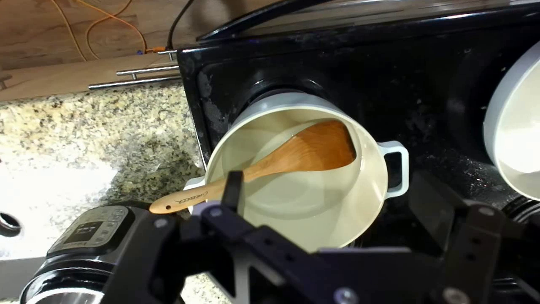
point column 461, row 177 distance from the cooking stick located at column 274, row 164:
0.349 meters
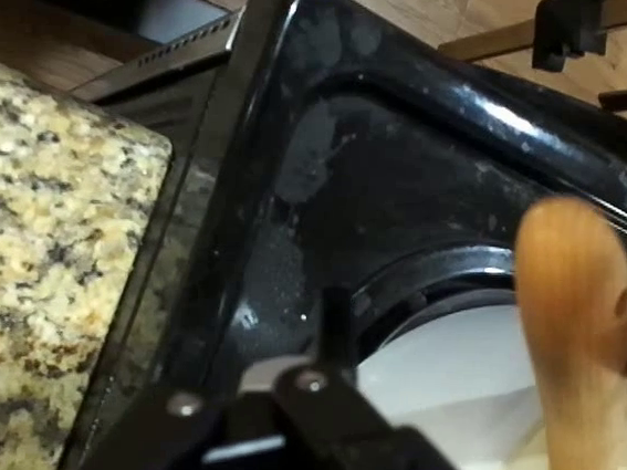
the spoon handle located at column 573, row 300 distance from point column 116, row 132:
0.206 meters
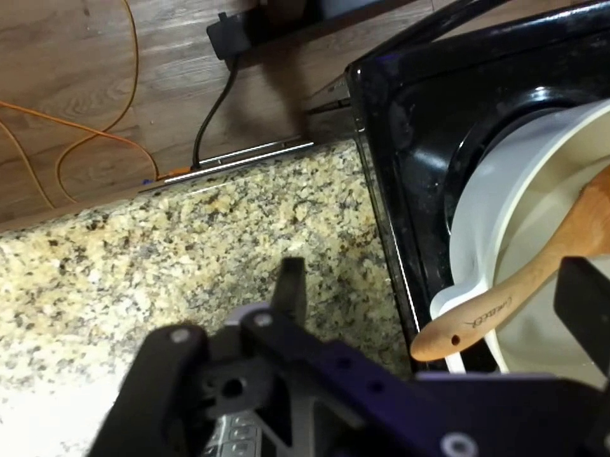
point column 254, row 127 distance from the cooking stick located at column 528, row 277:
1.037 meters
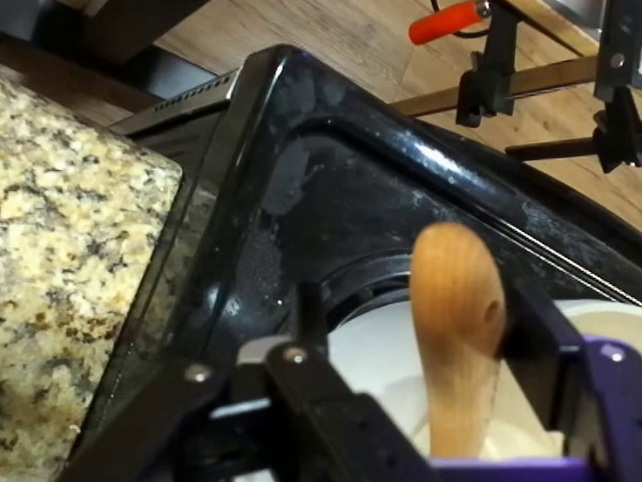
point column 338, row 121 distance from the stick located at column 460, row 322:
0.166 meters
